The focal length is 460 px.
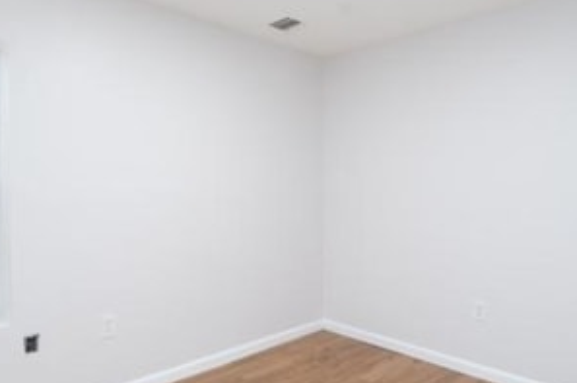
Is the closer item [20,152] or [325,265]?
[20,152]

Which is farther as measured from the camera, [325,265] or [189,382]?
[325,265]

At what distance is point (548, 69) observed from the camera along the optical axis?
2973 millimetres

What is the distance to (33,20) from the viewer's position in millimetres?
2378

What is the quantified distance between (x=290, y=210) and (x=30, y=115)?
2.17 metres

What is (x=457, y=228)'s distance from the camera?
3384 millimetres

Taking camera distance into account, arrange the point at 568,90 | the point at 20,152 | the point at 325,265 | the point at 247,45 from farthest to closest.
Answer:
the point at 325,265, the point at 247,45, the point at 568,90, the point at 20,152

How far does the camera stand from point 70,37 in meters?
2.53

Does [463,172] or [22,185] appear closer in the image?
[22,185]

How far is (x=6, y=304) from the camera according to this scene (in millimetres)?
2326

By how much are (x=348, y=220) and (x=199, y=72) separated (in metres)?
1.80

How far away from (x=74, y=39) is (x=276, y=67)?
1.68m

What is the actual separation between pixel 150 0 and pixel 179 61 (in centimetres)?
42

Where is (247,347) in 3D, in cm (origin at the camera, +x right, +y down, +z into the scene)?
(-34, 121, 356)

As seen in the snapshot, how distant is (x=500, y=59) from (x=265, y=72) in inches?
66.6

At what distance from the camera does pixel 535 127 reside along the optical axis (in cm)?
303

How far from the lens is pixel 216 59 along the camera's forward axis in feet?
10.9

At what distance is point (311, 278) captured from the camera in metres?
4.14

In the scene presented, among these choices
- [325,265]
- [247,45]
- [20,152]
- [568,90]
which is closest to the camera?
[20,152]

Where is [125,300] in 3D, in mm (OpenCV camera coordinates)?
(-1041, 678, 2805)

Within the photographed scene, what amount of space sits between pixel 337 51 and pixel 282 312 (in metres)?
2.30

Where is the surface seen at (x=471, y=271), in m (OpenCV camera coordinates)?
(1.26, 0.56, 3.32)

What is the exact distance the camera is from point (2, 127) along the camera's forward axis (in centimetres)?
231
